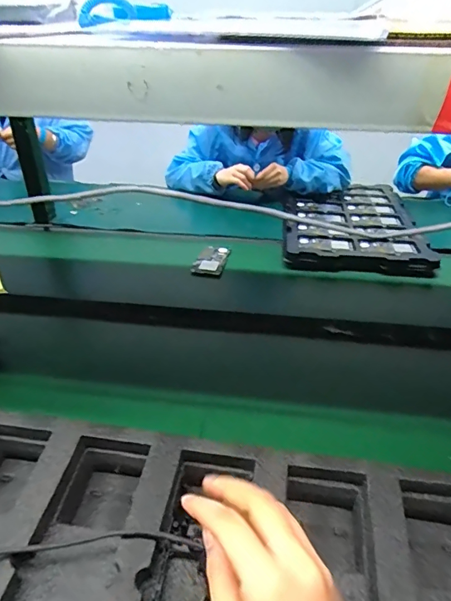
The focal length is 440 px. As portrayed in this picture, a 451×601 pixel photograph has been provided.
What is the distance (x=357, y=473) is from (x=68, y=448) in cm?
31.1

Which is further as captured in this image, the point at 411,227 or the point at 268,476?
the point at 411,227

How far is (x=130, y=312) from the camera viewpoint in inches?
34.04

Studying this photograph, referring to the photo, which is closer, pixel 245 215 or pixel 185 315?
pixel 185 315

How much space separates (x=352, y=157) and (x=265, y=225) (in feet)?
1.090

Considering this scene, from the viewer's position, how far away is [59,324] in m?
0.839

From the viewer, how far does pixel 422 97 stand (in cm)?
29.7

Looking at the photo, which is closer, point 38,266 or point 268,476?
point 268,476

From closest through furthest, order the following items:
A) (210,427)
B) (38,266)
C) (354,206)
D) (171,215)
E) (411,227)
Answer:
(210,427)
(38,266)
(411,227)
(354,206)
(171,215)

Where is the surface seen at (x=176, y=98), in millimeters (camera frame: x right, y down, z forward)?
(-35, -144, 316)

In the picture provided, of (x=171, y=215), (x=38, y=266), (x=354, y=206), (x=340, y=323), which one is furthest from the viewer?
(x=171, y=215)

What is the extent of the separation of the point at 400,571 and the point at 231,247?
2.498 feet

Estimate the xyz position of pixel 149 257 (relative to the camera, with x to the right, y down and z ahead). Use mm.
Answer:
(-196, -110, 1145)

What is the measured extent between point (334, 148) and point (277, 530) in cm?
126.9

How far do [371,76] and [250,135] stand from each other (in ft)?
3.479

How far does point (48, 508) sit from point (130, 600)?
0.407 ft

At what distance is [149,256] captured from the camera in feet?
3.755

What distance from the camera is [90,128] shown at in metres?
1.530

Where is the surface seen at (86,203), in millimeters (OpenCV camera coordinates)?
(-391, -273, 1249)

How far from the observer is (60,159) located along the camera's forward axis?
1555 mm

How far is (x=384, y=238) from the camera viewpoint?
3.486 feet

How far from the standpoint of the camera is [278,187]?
127.2cm

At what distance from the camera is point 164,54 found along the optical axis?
295mm
